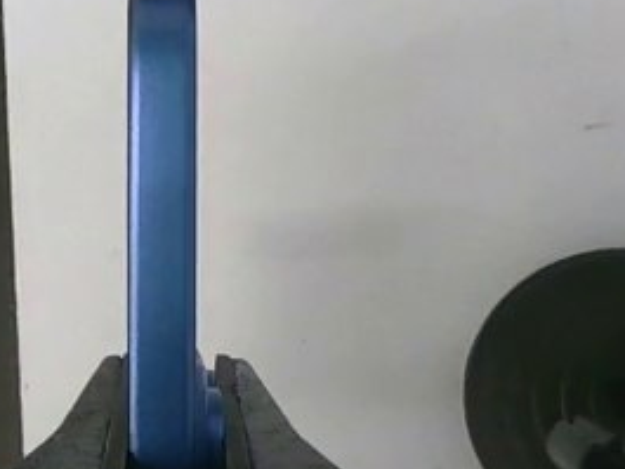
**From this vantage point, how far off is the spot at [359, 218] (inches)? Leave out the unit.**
14.5

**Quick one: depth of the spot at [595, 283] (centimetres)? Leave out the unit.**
35.3

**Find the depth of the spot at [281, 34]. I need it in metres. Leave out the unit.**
0.382

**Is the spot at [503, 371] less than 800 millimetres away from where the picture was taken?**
Yes.

